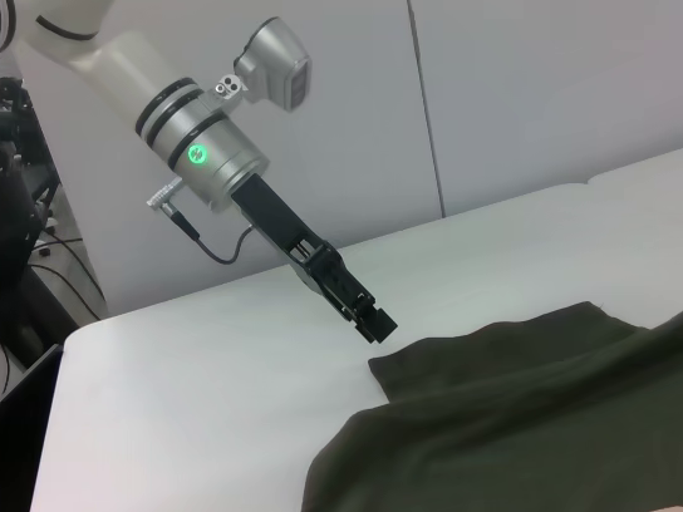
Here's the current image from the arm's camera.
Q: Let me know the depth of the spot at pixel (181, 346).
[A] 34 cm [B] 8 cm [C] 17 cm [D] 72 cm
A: [D]
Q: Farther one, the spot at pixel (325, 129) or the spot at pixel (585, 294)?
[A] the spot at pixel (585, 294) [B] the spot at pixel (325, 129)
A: [B]
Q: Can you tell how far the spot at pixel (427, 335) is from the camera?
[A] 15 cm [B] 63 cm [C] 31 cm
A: [B]
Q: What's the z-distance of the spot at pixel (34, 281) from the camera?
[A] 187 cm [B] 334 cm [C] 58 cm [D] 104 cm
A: [A]
